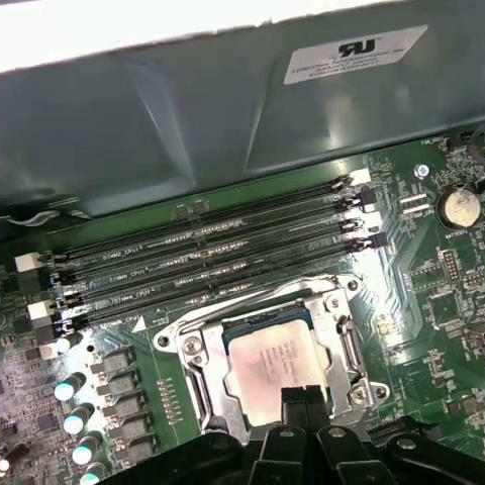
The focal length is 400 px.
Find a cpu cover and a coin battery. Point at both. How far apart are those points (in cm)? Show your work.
Cpu cover: at (199, 382), depth ≈ 18.3 cm
Coin battery: at (455, 207), depth ≈ 20.3 cm
Gap in the image plane ≈ 15.0 cm
Depth gap = 20.3 − 18.3 = 2.0 cm
Straight-line distance = √(gap in the image plane² + depth gap²) = √(15.0² + 2.0²) = 15.1 cm
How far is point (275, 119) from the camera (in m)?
0.12
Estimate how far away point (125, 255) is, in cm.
18.3
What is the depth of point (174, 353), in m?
0.19
